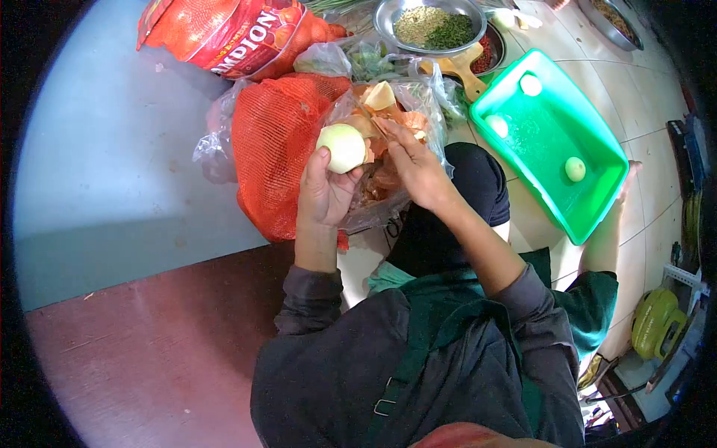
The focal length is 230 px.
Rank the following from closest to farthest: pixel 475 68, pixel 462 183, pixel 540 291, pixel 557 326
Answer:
pixel 557 326 → pixel 540 291 → pixel 462 183 → pixel 475 68

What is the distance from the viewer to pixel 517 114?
43.7 cm

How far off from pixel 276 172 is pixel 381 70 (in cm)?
34.9

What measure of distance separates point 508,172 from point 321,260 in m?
0.47

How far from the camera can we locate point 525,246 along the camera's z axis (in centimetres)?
46.8

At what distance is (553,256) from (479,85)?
464mm

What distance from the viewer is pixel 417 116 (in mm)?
310

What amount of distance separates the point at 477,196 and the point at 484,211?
0.03 meters

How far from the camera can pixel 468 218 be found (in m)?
0.26

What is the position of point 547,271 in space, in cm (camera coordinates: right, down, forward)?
(47.6, 10.8, 45.5)

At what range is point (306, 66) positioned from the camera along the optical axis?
413 millimetres

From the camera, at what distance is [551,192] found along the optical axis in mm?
431

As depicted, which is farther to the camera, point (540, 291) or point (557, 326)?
point (540, 291)

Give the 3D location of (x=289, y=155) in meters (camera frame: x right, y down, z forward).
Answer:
(-0.120, -0.119, 0.334)

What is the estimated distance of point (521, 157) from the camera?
1.468ft

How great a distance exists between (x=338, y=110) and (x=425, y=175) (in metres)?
0.22

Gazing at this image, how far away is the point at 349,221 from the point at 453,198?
21.7 cm

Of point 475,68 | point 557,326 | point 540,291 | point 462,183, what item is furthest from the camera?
point 475,68

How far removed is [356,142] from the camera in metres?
0.27

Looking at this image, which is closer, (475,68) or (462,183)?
(462,183)

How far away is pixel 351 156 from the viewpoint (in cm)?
26.7

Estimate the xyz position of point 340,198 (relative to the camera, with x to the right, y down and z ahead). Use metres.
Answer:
(-0.034, -0.044, 0.307)
